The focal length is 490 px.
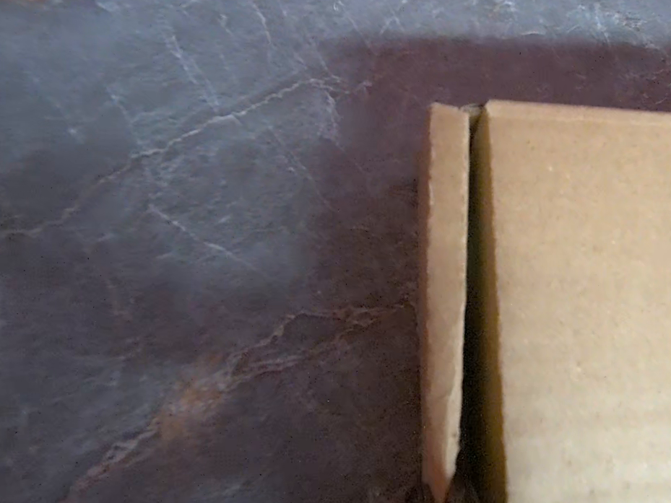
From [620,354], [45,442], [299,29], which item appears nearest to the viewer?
[620,354]

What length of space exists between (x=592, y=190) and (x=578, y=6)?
0.392 ft

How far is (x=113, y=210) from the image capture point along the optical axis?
0.13m

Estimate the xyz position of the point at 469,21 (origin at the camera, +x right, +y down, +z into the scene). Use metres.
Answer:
(0.048, -0.077, 0.165)

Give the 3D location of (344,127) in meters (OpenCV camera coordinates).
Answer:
(0.004, -0.035, 0.147)

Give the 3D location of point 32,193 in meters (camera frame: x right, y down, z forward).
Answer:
(-0.065, -0.013, 0.126)

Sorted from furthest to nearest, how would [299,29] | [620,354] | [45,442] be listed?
[299,29]
[45,442]
[620,354]

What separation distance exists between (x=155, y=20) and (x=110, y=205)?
0.155 ft

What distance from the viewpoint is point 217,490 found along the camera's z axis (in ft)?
0.41

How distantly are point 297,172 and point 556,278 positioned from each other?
0.249ft

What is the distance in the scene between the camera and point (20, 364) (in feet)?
0.40

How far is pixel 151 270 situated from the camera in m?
0.13

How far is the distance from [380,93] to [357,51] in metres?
0.01

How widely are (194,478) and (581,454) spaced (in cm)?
8.8

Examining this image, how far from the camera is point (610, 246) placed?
0.333ft

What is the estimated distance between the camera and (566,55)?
0.18 m

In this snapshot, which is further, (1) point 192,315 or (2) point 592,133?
(1) point 192,315

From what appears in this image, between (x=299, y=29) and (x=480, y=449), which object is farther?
(x=299, y=29)

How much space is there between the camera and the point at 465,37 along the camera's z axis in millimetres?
164

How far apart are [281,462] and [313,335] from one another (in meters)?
0.03

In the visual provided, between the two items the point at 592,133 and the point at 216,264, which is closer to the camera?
the point at 592,133

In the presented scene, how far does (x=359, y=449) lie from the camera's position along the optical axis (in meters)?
0.13

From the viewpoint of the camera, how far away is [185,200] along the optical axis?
0.13m
